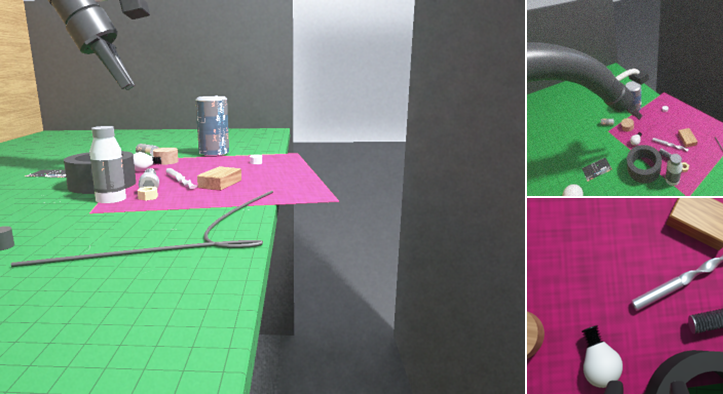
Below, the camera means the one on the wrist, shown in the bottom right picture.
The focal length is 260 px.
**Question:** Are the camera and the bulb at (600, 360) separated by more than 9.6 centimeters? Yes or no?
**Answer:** yes

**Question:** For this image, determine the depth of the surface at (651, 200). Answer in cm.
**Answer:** 29.8 centimeters

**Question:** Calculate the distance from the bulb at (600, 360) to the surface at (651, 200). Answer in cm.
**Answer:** 18.7 centimeters

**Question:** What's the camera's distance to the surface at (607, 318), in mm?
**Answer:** 270 millimeters

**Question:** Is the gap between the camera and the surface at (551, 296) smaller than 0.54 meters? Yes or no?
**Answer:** yes

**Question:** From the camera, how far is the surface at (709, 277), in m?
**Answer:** 0.286 meters

